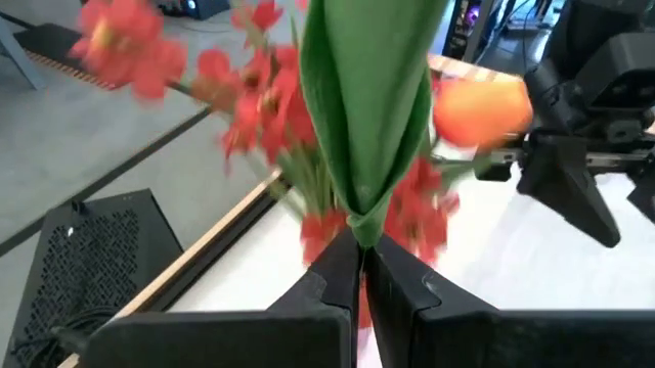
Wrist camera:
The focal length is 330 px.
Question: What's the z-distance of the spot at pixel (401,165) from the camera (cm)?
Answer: 7.9 centimeters

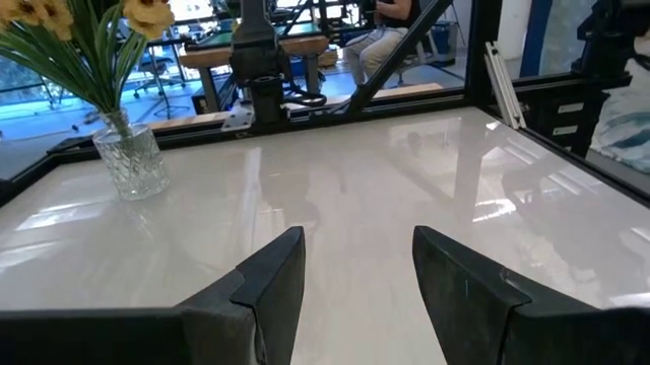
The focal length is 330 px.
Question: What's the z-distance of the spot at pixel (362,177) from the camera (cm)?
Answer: 40.3 centimeters

